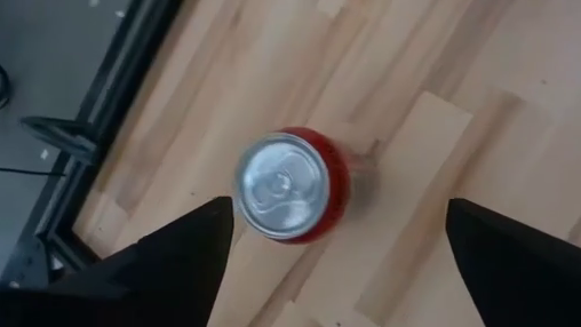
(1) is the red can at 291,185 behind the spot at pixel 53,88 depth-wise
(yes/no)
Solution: no
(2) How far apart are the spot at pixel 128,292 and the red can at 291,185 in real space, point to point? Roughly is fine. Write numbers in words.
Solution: thirteen centimetres
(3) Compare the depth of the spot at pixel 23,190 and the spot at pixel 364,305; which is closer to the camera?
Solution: the spot at pixel 364,305
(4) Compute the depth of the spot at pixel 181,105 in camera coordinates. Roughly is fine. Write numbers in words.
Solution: thirty-seven centimetres
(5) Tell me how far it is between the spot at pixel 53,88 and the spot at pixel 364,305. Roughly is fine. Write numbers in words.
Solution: one hundred seventy-five centimetres
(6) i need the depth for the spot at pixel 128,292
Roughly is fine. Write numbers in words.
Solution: six centimetres
